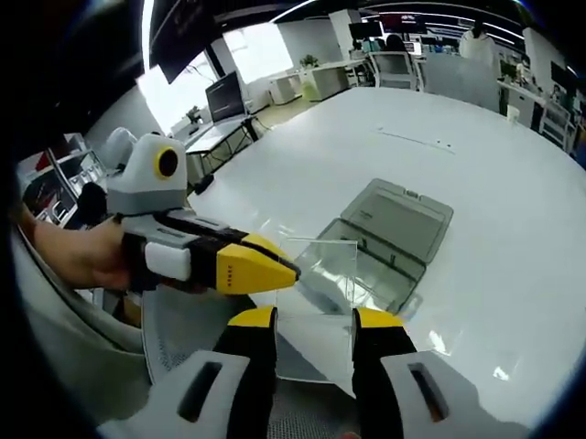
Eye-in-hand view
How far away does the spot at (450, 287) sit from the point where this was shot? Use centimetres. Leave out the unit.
21.6
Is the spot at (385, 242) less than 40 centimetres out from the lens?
yes
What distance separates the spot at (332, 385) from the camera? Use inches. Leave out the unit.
7.3
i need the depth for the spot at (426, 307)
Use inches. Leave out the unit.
8.5
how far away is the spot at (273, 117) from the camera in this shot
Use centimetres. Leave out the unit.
339.2
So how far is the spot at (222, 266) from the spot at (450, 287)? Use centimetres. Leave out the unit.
29.2
